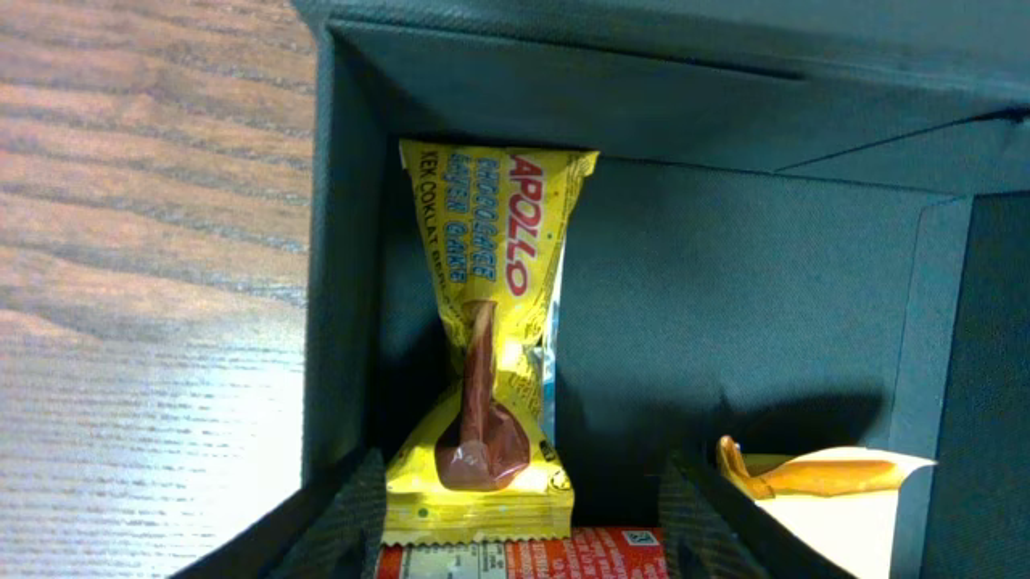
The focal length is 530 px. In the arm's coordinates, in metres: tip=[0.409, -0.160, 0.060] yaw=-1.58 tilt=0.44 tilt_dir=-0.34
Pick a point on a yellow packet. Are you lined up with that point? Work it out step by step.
Yellow packet: at (477, 481)
Going straight down, the gripper lands at: (495, 426)
Error right in the picture ≈ -0.004 m
Error up in the picture ≈ -0.013 m
Picture right, in the arm's axes = (cos(yaw), sin(yaw)) = (cos(-1.58), sin(-1.58)) = (-0.009, -1.000)
Picture up, in the arm's axes = (-sin(yaw), cos(yaw)) = (1.000, -0.009)
Move = error right × picture right + error up × picture up = -0.004 × (-0.009, -1.000) + (-0.013) × (1.000, -0.009) = (-0.013, 0.004) m
New position = tip + move = (0.409, -0.160) + (-0.013, 0.004) = (0.396, -0.156) m
Distance to move = √((-0.013)² + 0.004²) = 0.014 m
Lined up (within 0.02 m)? 0.014 < 0.02, so yes
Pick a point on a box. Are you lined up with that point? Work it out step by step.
Box: at (795, 290)
Going straight down, the gripper lands at: (495, 426)
Error right in the picture ≈ 0.102 m
Error up in the picture ≈ 0.031 m
Picture right, in the arm's axes = (cos(yaw), sin(yaw)) = (cos(-1.58), sin(-1.58)) = (-0.009, -1.000)
Picture up, in the arm's axes = (-sin(yaw), cos(yaw)) = (1.000, -0.009)
Move = error right × picture right + error up × picture up = 0.102 × (-0.009, -1.000) + 0.031 × (1.000, -0.009) = (0.030, -0.102) m
New position = tip + move = (0.409, -0.160) + (0.030, -0.102) = (0.439, -0.262) m
Distance to move = √(0.030² + (-0.102)²) = 0.106 m
Lined up (within 0.02 m)? 0.106 ≥ 0.02, so no
